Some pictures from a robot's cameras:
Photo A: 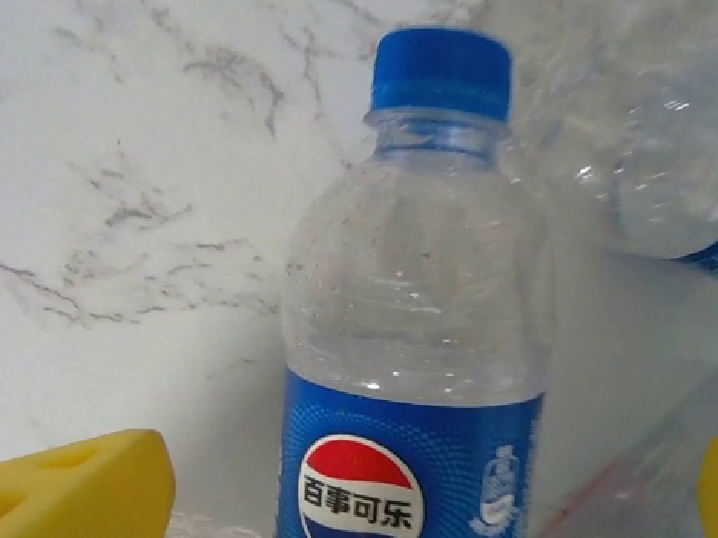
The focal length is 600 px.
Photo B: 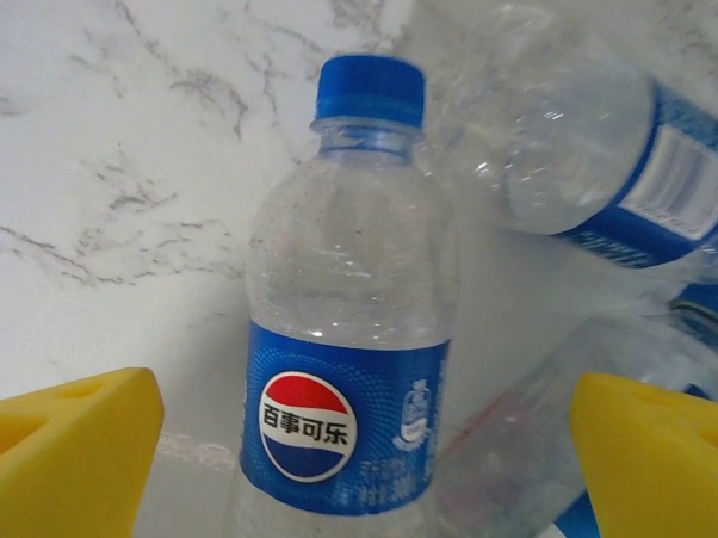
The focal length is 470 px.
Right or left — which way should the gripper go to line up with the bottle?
Right.

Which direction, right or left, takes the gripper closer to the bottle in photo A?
Right.

